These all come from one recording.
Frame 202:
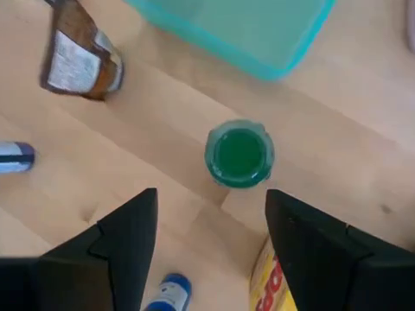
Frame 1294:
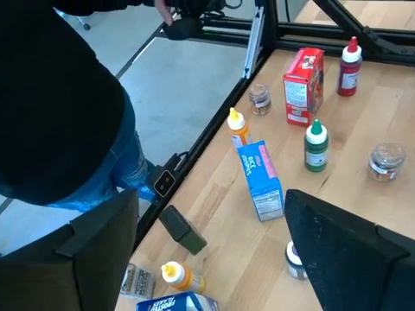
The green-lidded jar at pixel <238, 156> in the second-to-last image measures 44 mm across.
